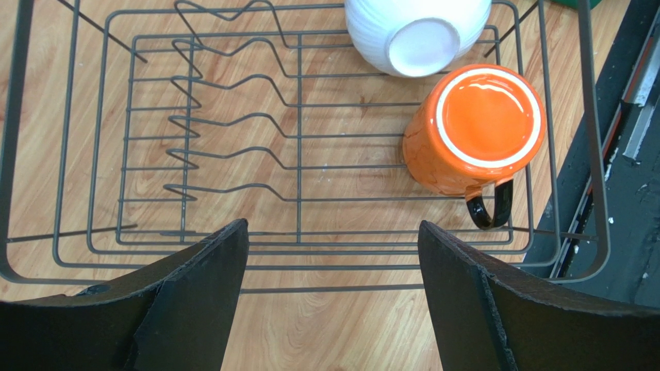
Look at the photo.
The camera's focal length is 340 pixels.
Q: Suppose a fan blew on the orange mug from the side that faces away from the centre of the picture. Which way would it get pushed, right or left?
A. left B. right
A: A
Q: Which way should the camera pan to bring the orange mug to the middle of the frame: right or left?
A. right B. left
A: A
